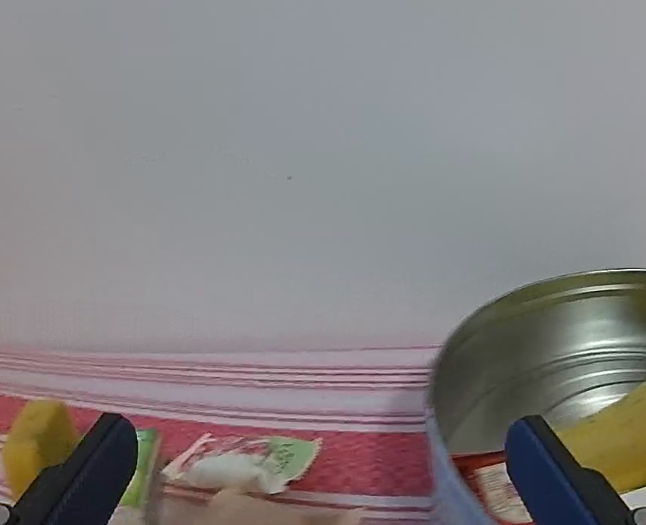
[request] Estimate the distance from the camera to the round metal tin at (557, 326). Reply in plain English.
[reply] Roughly 28.3 cm from the viewpoint.
[request] Depth estimate for the yellow sponge at (39, 439), please. Reply in plain English.
[reply] Somewhere near 21.2 cm.
[request] Does the white-green sachet at (247, 458) appear deeper in the image than the spot at pixel (366, 286)? True or false?
[reply] false
[request] Depth estimate for the spot at pixel (582, 294), please. Reply in plain English.
[reply] It's 28.5 cm away.
[request] Which sits closer to the camera, the spot at pixel (315, 136) or the spot at pixel (570, 351), in this frame? Reply in plain English.
[reply] Pretty sure it's the spot at pixel (570, 351).
[request] Can you see whether the spot at pixel (150, 26) or the spot at pixel (85, 198) is farther from the camera? Reply in plain English.
[reply] The spot at pixel (85, 198) is the more distant one.
